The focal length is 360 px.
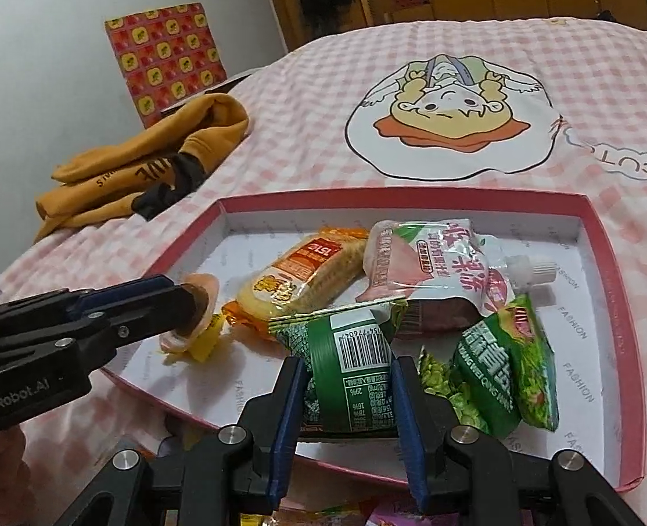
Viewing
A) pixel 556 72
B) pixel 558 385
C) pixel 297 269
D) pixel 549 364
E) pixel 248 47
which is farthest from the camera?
pixel 248 47

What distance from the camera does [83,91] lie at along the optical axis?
1.35 m

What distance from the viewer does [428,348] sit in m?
0.16

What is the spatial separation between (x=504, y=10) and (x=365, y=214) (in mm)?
2539

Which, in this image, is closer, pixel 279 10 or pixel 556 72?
pixel 556 72

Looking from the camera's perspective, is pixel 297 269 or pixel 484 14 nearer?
pixel 297 269

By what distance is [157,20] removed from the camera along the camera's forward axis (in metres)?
1.68

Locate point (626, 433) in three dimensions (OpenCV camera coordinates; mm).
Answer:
(108, 61, 82)

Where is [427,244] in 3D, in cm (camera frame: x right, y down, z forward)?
(5.1, -0.9, 17.2)

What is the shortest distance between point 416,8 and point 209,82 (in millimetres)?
1603

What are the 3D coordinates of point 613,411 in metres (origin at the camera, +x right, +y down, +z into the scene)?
(0.116, 0.060, 0.100)

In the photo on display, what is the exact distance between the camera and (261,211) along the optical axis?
0.29 metres

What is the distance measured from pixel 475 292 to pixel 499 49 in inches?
21.25

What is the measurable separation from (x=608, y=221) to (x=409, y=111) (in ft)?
1.01

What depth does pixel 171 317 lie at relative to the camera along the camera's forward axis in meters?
0.15

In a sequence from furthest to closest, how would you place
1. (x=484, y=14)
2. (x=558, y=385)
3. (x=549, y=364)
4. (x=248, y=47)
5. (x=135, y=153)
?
(x=248, y=47) → (x=484, y=14) → (x=135, y=153) → (x=558, y=385) → (x=549, y=364)

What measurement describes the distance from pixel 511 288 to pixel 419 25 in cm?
68.2

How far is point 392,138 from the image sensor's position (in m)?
0.39

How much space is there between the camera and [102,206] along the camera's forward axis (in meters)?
0.49

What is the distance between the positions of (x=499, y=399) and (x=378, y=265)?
8.7 cm

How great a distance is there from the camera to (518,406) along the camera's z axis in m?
0.10

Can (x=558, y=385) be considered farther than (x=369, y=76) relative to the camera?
No

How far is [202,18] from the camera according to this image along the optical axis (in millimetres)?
2017
